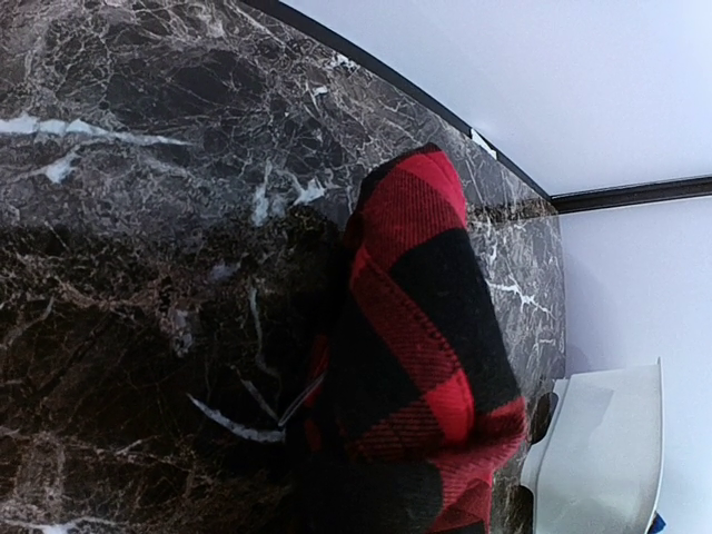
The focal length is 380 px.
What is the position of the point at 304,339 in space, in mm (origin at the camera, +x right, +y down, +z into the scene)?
(-18, 30, 158)

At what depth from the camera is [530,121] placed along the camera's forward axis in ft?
1.14

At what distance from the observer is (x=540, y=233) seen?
47.1 cm

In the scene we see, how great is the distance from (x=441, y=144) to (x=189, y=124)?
19.5cm

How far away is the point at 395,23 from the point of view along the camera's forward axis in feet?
0.68

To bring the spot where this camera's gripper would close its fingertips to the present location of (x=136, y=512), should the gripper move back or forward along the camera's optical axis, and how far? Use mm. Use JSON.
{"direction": "back", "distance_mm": 34}

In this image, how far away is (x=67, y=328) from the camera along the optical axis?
90 mm

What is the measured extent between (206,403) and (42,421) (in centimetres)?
5.7

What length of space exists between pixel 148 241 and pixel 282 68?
0.10 m

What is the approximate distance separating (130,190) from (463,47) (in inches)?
9.29

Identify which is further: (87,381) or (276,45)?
(276,45)

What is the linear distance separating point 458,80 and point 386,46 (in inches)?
3.10

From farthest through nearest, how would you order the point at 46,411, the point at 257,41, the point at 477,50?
the point at 477,50 → the point at 257,41 → the point at 46,411

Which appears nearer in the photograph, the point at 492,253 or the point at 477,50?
the point at 477,50

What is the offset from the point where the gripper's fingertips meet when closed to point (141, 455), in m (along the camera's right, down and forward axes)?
(-0.069, 0.007, 0.009)

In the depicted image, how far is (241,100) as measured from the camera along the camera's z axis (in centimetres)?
14.2

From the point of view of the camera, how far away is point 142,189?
11.1cm

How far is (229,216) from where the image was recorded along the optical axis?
0.445 feet

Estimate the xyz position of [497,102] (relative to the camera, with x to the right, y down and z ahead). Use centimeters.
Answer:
(14.0, -15.3, 31.2)

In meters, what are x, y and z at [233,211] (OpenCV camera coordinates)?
(-0.042, -0.021, 0.137)

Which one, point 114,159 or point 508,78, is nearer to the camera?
point 114,159

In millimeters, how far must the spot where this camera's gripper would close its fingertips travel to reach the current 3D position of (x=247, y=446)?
58

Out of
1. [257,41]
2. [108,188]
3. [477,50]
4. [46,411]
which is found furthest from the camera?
[477,50]

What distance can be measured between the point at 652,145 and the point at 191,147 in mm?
531

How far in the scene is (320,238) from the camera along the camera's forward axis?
17.0 centimetres

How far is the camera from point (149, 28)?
0.361 ft

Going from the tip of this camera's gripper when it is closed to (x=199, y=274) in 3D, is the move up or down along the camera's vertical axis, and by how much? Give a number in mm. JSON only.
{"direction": "up", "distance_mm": 52}
